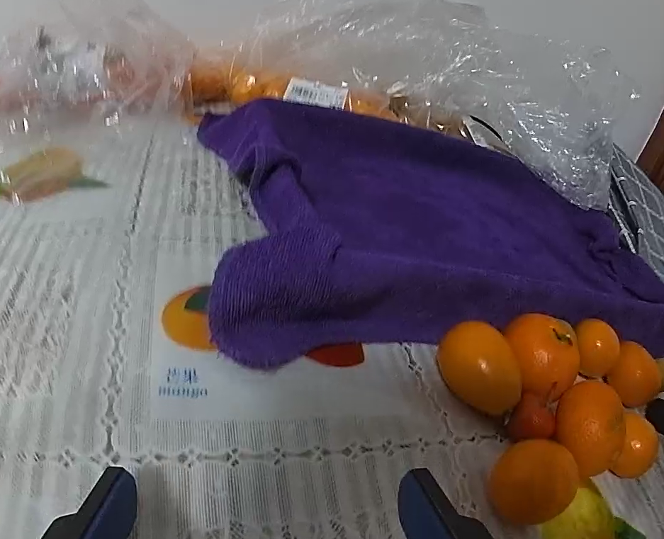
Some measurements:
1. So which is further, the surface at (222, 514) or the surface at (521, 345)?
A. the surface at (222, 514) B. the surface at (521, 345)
B
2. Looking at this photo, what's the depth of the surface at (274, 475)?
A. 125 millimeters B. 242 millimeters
A
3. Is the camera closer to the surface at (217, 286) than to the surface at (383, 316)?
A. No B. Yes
B
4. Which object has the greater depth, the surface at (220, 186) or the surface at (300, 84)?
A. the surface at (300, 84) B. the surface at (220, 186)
A
